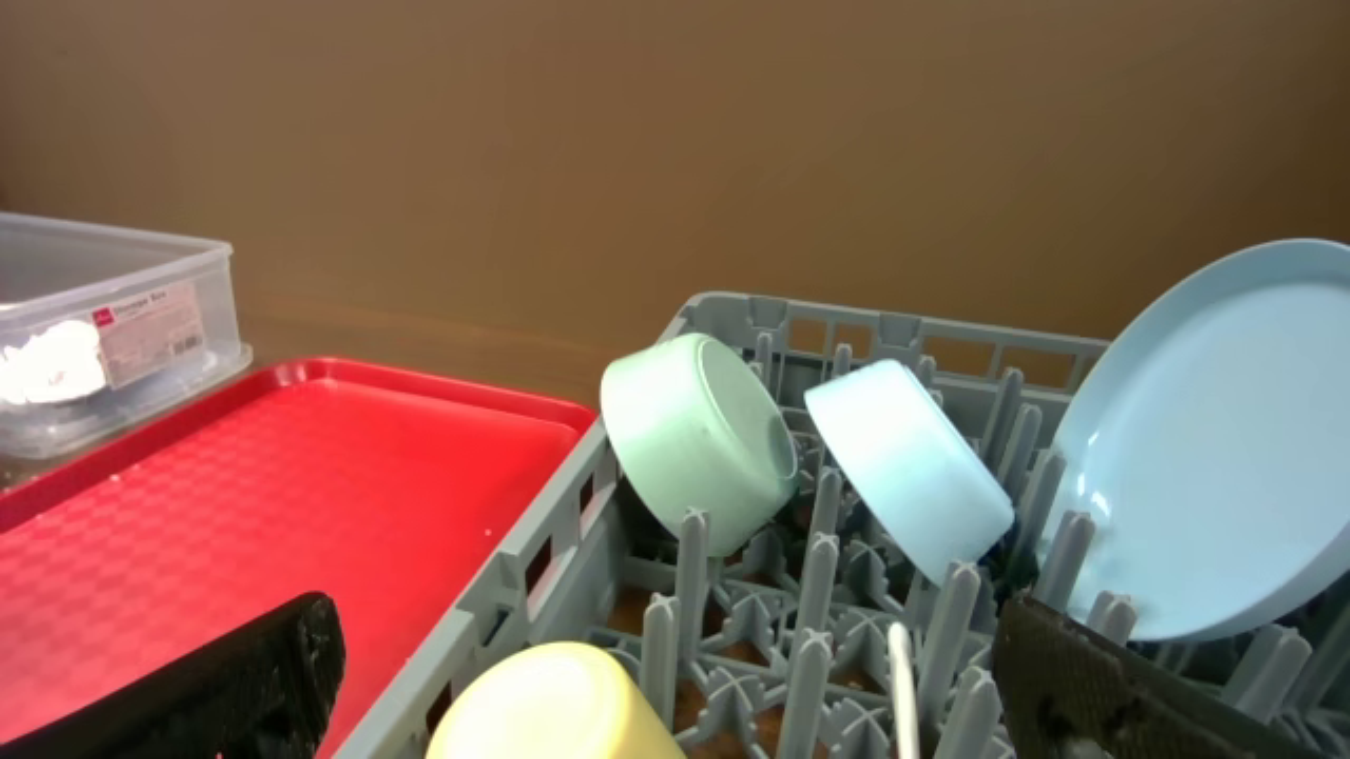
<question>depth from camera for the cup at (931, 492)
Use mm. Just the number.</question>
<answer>294</answer>
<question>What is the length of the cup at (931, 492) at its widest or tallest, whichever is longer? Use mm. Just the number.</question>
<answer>102</answer>
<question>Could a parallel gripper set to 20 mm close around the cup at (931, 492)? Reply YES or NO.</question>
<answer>NO.</answer>
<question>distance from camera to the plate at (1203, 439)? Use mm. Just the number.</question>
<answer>313</answer>
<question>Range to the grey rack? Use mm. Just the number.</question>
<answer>329</answer>
